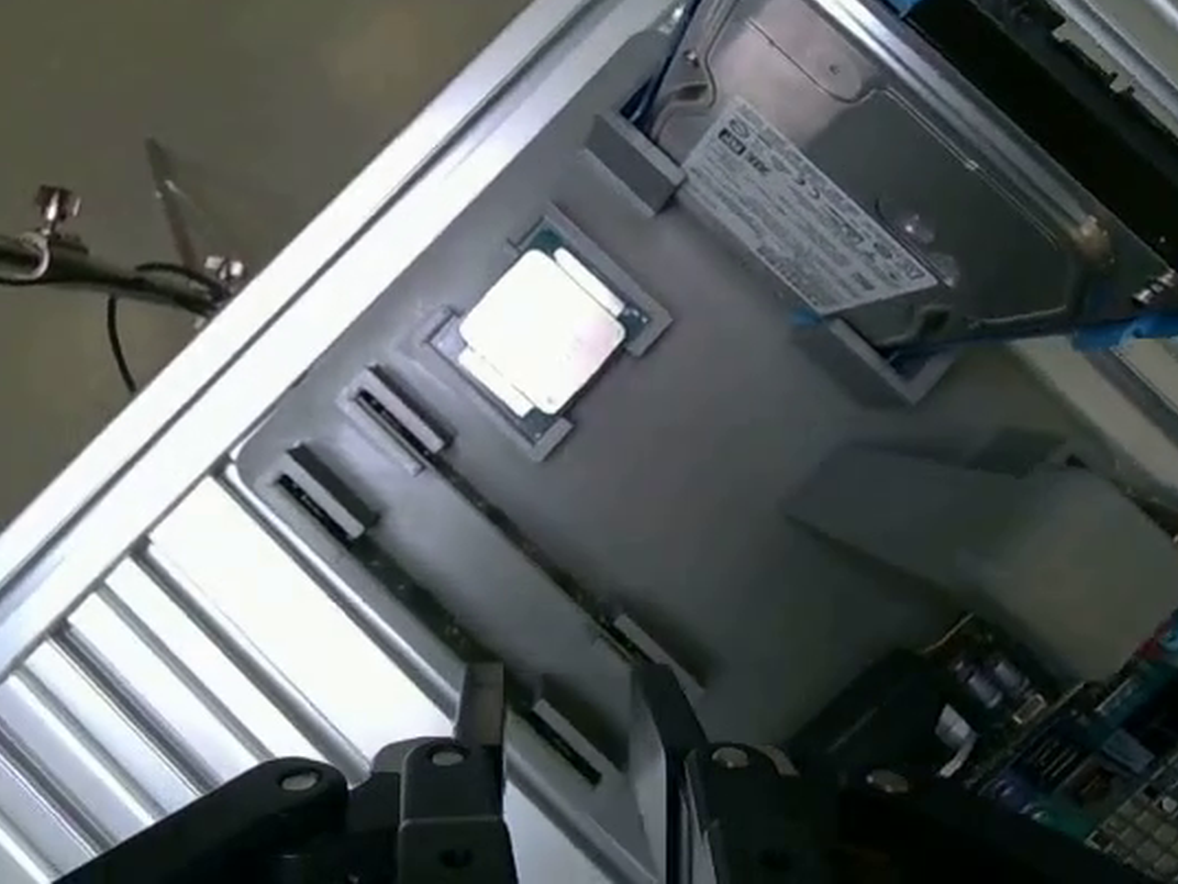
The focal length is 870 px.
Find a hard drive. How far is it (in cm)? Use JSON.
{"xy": [847, 163], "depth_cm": 17.9}
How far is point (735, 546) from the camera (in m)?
0.283
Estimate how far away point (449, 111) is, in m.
0.298
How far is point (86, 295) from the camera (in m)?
1.141
